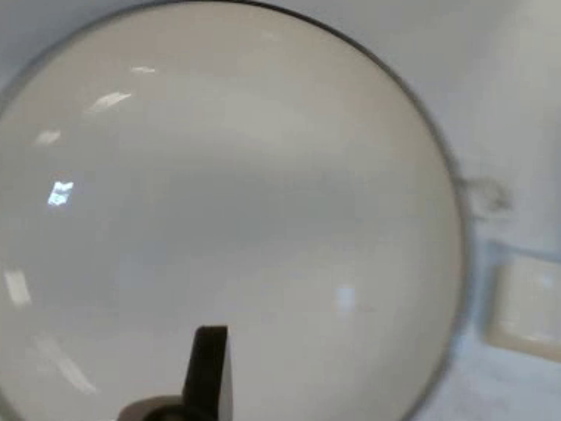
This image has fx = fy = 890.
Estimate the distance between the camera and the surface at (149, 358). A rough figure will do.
0.32 metres
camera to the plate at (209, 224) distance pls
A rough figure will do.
0.34 metres
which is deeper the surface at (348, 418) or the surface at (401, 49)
the surface at (401, 49)
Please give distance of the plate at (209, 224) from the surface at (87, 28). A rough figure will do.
0.10 metres
